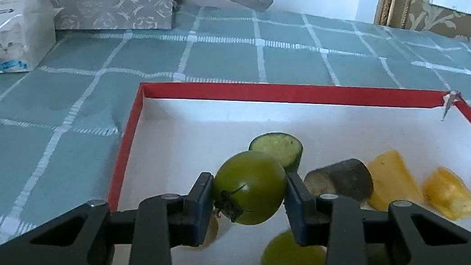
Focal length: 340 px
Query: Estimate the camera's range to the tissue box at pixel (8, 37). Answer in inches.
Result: Around 11.7in.
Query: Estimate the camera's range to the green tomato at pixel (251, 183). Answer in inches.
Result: Around 5.2in.
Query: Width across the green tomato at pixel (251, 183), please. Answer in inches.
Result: Maybe 1.2in.
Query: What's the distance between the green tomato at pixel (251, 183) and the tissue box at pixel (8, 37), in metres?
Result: It's about 0.328m.
